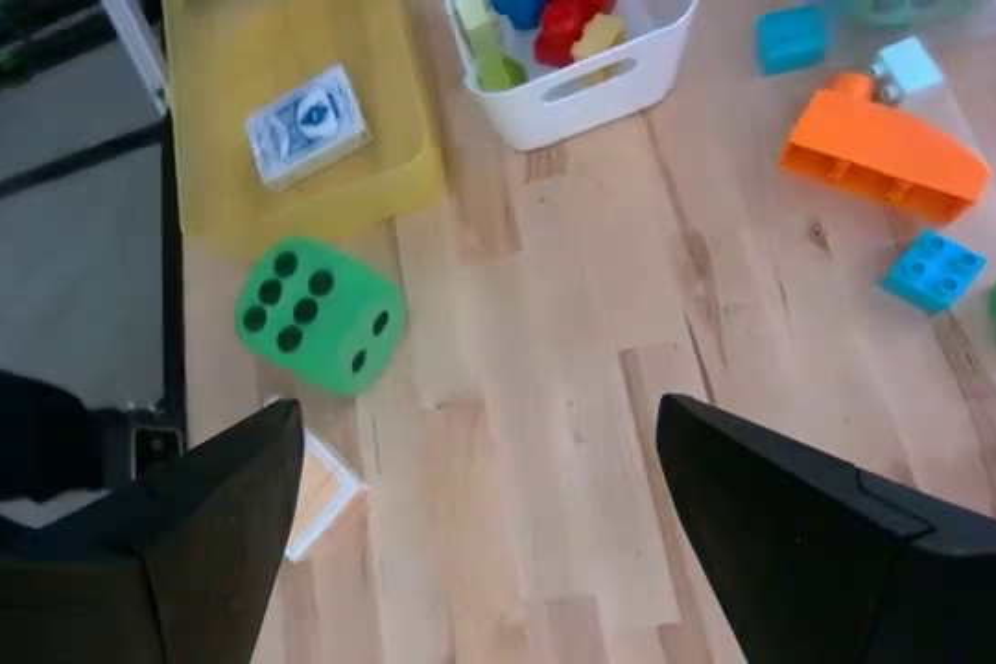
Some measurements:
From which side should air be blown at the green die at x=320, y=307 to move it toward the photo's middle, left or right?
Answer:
Left
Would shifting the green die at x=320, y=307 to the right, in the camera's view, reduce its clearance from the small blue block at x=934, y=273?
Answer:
Yes
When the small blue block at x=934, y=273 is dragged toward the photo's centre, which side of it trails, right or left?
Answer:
Right
